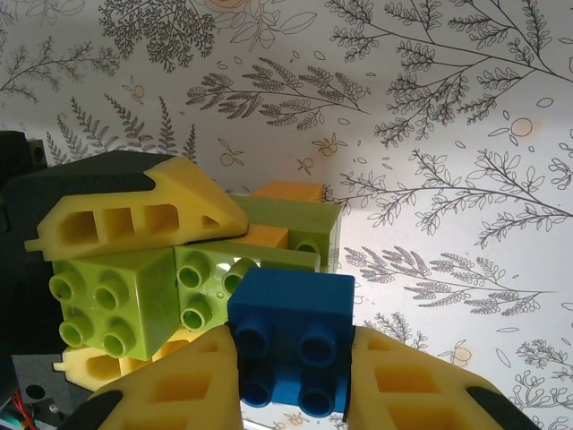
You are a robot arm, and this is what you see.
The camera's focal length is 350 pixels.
The blue brick — how wide is it in reality?
A) 4.8 cm
B) 2.8 cm
B) 2.8 cm
Find the depth of the blue brick.
A) 17.1 cm
B) 4.3 cm
C) 2.1 cm
D) 8.5 cm
D) 8.5 cm
